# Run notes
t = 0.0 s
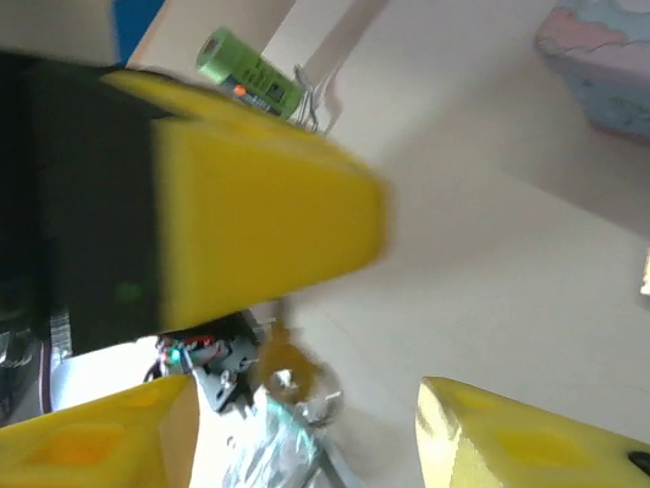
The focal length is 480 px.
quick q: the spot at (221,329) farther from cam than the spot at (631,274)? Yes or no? Yes
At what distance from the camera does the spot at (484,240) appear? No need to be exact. 0.30 m
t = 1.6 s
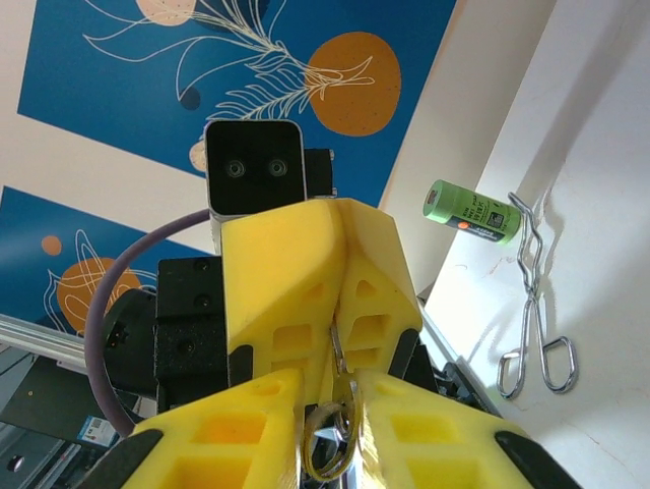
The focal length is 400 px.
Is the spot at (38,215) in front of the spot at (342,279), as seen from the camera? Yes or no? No
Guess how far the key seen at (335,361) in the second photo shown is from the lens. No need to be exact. 0.10 m
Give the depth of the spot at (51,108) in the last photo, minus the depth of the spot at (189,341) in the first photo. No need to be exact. 0.21 m
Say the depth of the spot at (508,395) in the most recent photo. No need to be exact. 0.40 m
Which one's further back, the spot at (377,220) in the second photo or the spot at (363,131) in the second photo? The spot at (363,131) in the second photo
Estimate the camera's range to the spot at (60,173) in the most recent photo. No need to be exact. 0.68 m
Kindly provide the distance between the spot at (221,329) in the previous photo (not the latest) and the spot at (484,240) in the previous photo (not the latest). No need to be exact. 0.25 m
